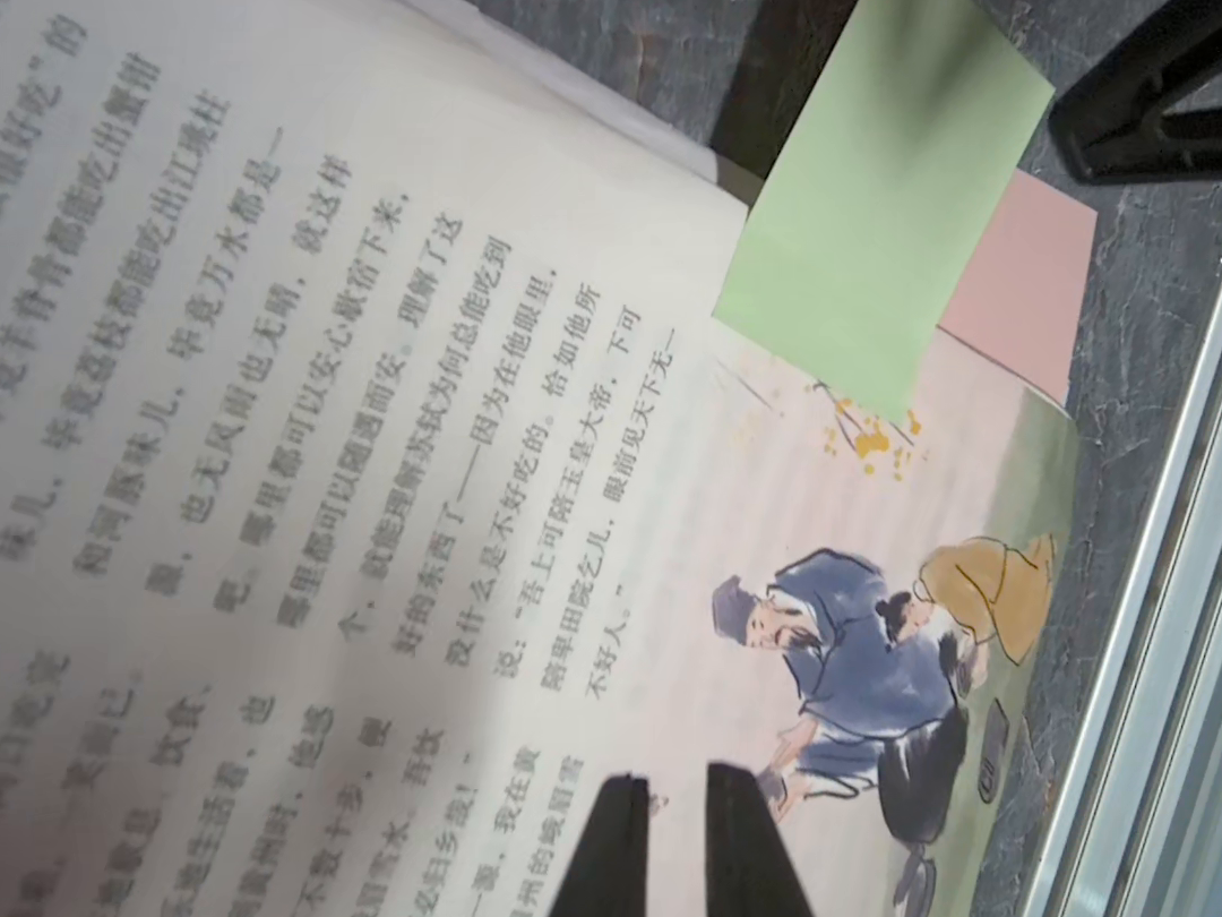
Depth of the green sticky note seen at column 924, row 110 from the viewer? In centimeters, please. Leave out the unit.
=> 16.1
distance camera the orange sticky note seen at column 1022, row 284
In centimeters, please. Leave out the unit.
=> 19.0
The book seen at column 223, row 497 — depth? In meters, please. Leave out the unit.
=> 0.110
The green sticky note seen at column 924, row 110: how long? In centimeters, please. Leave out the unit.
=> 8.3
